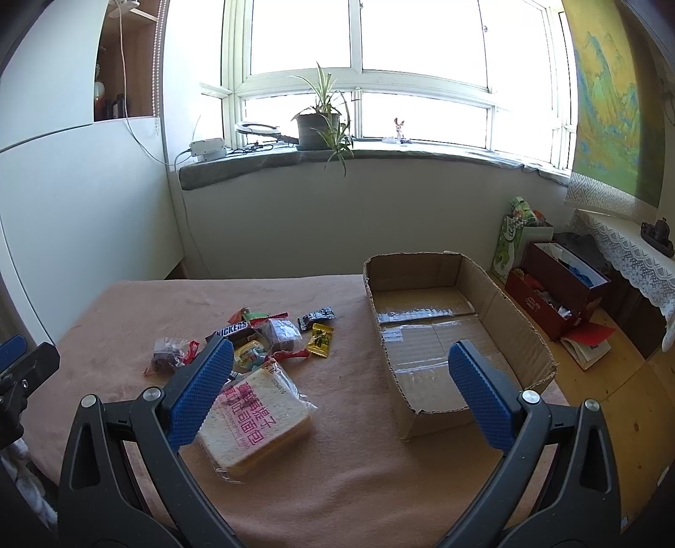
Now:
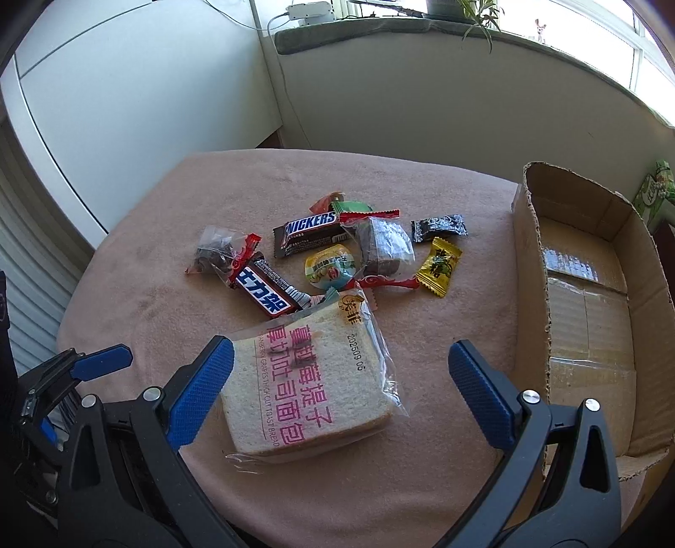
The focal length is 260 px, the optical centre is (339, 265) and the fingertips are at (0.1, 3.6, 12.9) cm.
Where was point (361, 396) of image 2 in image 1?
[289, 411]
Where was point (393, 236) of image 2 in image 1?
[286, 327]
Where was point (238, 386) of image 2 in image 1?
[210, 428]
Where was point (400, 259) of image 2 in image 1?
[293, 339]
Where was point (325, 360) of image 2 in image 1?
[262, 398]
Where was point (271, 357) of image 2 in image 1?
[229, 404]
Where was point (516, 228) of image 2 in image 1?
[368, 304]
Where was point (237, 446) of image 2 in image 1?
[221, 464]
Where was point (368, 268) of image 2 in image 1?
[274, 348]
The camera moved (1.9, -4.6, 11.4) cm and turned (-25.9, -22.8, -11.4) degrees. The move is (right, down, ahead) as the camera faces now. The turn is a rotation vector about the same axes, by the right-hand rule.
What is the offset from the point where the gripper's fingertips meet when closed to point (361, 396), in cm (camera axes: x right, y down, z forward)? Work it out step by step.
In image 1: (289, 411)
Lens distortion: too large to triangulate
Depth ≈ 12.0 cm
Right of the camera ≈ 1.1 cm
Down from the camera ≈ 6.7 cm
Offset = (right, down, depth) − fingertips = (1.1, 6.7, 12.0) − (0.1, 3.6, 12.9) = (1.0, 3.1, -0.9) cm
Between the fingers? no
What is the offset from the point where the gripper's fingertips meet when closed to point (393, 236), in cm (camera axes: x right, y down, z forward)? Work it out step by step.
In image 1: (286, 327)
Lens distortion: too large to triangulate
Depth ≈ 19.3 cm
Right of the camera = (x − centre x) × depth / focal length = (393 − 339) × 19.3 / 260 = 4.0 cm
Down from the camera = (y − centre y) × depth / focal length = (236 − 265) × 19.3 / 260 = -2.2 cm
Offset = (right, down, depth) − fingertips = (4.0, -2.2, 19.3) − (0.1, 3.6, 12.9) = (3.9, -5.8, 6.4) cm
Between the fingers? no
